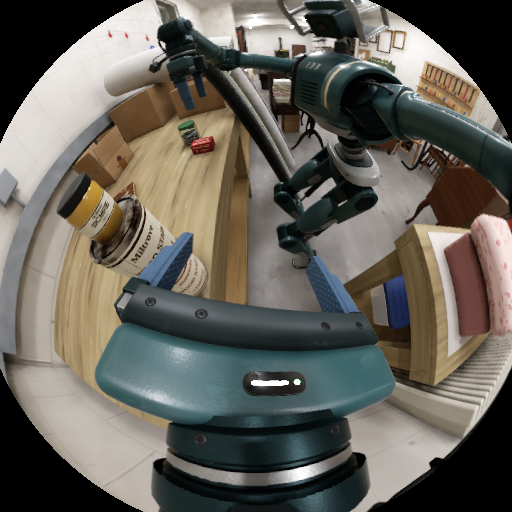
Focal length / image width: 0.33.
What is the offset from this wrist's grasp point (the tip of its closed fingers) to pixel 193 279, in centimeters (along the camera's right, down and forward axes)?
(-10.2, 4.1, 11.5)

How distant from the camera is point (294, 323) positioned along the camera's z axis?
0.062m

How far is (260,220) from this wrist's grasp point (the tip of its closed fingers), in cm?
127.7

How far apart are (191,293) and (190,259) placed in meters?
0.072

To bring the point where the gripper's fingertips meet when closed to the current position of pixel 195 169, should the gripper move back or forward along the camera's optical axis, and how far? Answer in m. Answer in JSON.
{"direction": "forward", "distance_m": 0.313}

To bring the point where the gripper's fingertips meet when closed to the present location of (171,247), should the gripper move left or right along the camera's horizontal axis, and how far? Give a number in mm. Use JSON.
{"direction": "left", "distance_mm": 58}

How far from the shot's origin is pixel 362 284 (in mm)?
748

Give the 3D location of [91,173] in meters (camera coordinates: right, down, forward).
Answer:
(-0.762, -0.382, 0.442)

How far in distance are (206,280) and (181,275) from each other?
0.296ft

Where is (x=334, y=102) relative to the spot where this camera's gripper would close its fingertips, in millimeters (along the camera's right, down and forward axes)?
(131, -249, 20)

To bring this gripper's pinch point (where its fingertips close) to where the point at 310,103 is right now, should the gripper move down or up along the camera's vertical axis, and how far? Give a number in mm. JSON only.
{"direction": "up", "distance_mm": 384}

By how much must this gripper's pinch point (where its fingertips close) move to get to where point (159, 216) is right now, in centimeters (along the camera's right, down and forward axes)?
(-26.5, -10.7, 25.3)

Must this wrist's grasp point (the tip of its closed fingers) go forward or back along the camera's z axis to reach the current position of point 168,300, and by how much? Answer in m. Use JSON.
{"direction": "back", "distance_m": 0.096}

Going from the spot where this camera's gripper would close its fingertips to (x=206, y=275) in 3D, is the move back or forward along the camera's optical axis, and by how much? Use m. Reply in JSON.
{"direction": "forward", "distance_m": 0.167}

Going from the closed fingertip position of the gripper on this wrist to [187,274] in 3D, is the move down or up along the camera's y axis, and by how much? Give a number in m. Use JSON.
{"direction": "down", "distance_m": 0.031}

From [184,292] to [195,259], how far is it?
61 mm

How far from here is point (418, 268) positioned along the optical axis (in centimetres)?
34.2

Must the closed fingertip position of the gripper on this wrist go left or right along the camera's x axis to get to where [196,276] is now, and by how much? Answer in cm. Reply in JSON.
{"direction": "left", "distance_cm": 9.9}

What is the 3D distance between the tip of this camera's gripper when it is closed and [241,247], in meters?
0.889

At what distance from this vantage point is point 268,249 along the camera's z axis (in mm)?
1287
